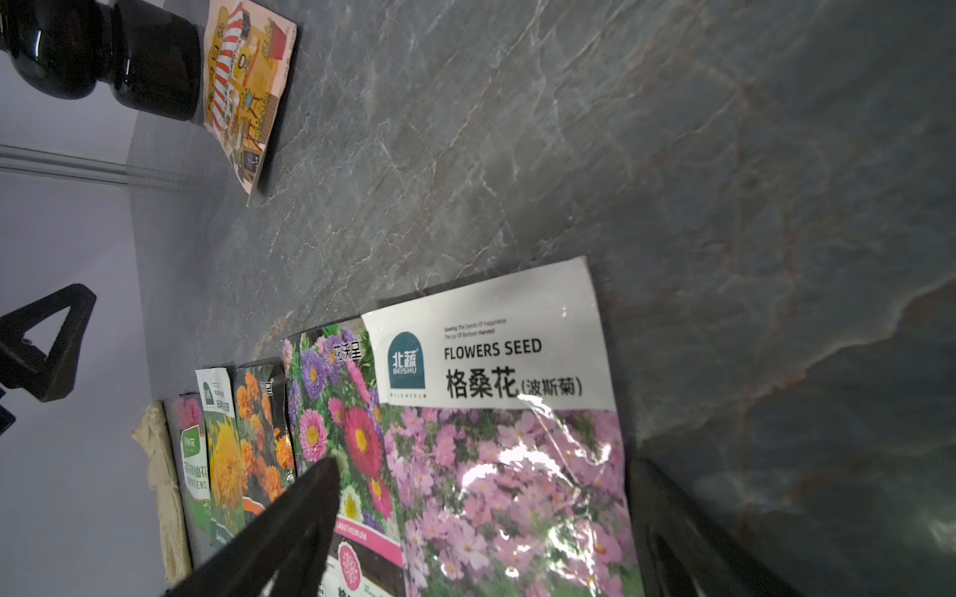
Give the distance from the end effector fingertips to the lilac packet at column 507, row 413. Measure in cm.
About 2.8 centimeters straight-line.
